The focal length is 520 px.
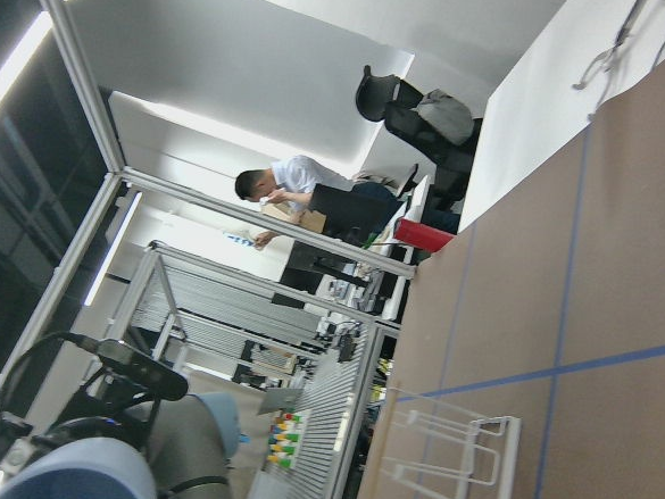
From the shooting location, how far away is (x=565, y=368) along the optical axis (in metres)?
0.52

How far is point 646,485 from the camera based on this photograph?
400 millimetres

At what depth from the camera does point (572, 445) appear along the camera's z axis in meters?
0.48

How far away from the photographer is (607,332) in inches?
19.39

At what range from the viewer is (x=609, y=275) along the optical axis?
1.693ft

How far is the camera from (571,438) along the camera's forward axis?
0.48 meters

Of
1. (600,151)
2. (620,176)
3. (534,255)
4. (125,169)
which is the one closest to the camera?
(620,176)

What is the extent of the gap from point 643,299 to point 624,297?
0.02 m

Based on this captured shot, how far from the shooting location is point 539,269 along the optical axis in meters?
0.62

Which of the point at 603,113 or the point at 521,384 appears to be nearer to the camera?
the point at 521,384

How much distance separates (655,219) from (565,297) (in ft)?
0.39

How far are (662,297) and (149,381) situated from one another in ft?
1.43

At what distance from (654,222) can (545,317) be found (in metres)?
0.15

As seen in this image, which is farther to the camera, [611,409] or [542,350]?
[542,350]

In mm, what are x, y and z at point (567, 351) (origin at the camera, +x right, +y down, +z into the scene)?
(238, 104, 531)

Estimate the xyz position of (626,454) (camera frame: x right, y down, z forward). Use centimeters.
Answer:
(23.9, 16.6, 42.5)

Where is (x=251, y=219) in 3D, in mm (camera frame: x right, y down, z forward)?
(-193, -71, 1252)

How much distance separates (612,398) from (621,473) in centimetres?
6.3

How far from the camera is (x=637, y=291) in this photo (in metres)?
0.48

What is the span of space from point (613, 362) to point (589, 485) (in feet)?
0.36

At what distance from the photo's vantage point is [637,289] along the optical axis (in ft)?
1.57

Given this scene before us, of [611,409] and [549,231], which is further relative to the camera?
[549,231]

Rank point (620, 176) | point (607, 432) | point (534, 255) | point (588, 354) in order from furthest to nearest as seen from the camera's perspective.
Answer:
point (534, 255), point (620, 176), point (588, 354), point (607, 432)
